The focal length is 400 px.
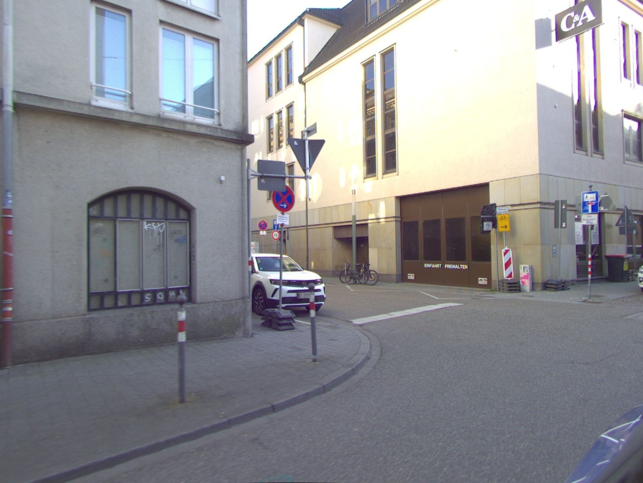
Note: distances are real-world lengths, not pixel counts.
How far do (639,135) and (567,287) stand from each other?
10062 mm

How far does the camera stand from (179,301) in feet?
22.1

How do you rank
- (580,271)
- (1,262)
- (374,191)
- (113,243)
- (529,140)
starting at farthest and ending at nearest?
1. (374,191)
2. (580,271)
3. (529,140)
4. (113,243)
5. (1,262)

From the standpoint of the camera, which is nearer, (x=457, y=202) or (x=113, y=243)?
(x=113, y=243)

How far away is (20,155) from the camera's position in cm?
518

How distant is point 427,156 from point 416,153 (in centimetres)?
64

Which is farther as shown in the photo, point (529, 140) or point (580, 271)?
point (580, 271)

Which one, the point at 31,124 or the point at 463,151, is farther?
the point at 463,151

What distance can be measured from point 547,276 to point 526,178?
345 centimetres

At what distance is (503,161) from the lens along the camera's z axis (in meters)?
15.5

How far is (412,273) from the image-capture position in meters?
19.6

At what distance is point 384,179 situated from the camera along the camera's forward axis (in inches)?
803

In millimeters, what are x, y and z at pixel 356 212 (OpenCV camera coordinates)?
(1882, -1512, 22039)

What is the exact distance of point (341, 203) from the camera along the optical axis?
23050 mm

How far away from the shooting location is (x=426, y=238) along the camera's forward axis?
2177 cm

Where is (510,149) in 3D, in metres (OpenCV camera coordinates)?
(7.02, -3.29, 15.38)

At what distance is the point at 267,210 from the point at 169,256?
2313 centimetres

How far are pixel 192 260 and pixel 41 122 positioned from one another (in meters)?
2.98

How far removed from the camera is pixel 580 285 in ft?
49.2

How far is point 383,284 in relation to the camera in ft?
58.8

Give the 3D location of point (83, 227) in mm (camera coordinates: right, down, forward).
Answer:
(-3517, -200, 5663)

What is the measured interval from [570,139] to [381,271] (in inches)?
376

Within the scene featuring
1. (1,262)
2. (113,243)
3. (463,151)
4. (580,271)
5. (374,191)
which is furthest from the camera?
(374,191)
